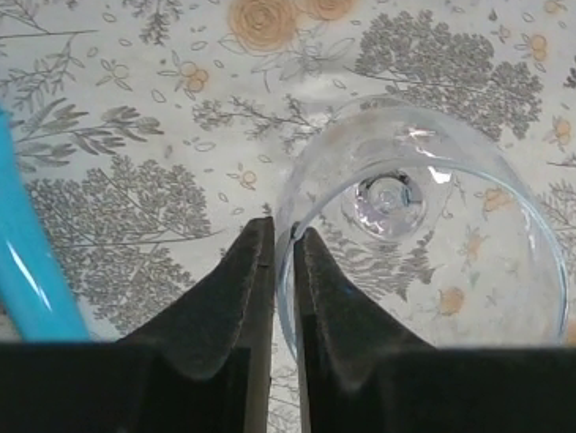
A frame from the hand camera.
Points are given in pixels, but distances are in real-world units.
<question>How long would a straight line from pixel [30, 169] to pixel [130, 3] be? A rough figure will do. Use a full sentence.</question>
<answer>In the real scene, pixel [30, 169] and pixel [130, 3] are separated by 11cm, point to point.</answer>
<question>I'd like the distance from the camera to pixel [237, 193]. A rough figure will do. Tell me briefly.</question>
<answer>From the viewpoint of this photo, pixel [237, 193] is 37cm away.</answer>
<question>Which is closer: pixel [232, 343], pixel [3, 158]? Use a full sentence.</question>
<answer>Of pixel [232, 343] and pixel [3, 158], the shallower in depth is pixel [232, 343].</answer>
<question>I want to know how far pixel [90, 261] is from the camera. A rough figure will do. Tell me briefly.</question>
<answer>Pixel [90, 261] sits 36cm from the camera.</answer>
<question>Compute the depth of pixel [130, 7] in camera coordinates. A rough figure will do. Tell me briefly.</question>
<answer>Measured from the camera, pixel [130, 7] is 33cm away.</answer>
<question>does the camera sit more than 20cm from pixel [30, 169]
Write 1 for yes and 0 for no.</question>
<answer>1</answer>
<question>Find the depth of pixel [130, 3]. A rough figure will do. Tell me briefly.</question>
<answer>In camera coordinates, pixel [130, 3] has a depth of 33cm.</answer>
